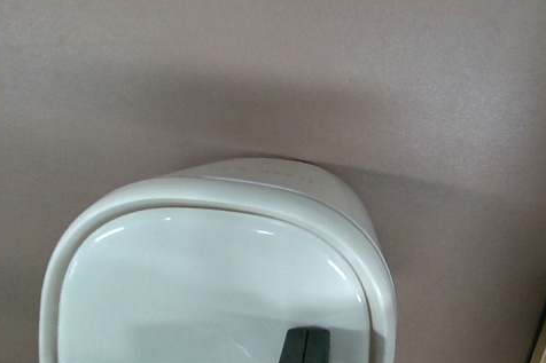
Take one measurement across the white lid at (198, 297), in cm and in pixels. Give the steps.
True span ≈ 12.9 cm
Edges: (40, 323), (386, 268)
Span in the image = sqrt((386 - 40)^2 + (323 - 268)^2) = 350 px
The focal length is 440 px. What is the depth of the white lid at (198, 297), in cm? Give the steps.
Distance from the camera = focal length * true span / span in the image = 440 * 12.9 / 350 = 16.2 cm
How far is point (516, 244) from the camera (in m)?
0.29
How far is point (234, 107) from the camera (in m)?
0.28
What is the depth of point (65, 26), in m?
0.27
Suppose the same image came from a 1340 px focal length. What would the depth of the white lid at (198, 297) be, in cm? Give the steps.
Distance from the camera = focal length * true span / span in the image = 1340 * 12.9 / 350 = 49.4 cm
